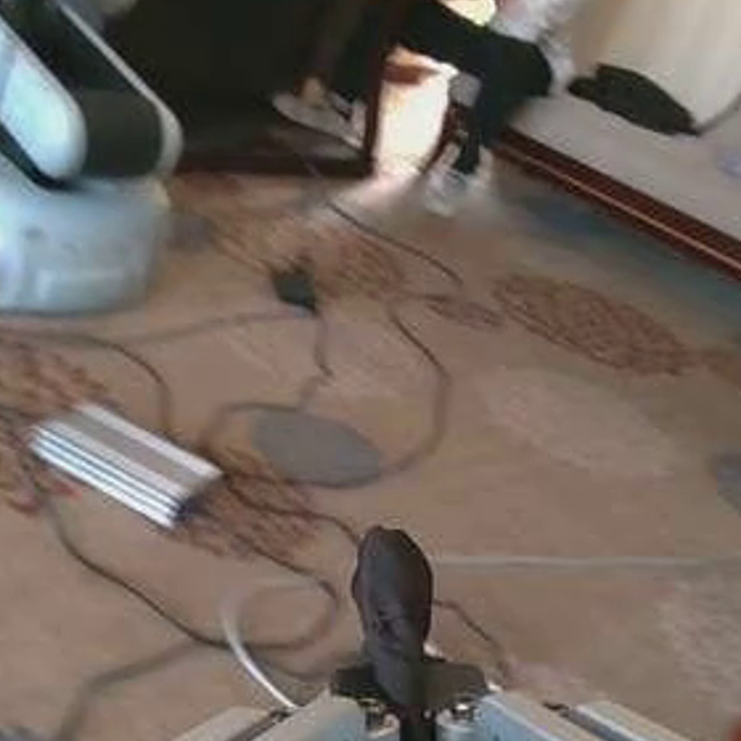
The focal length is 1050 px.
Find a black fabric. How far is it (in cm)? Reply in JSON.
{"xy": [620, 91], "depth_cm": 376.2}
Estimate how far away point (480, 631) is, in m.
1.522
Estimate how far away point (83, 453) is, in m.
1.559
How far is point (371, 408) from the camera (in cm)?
204.5
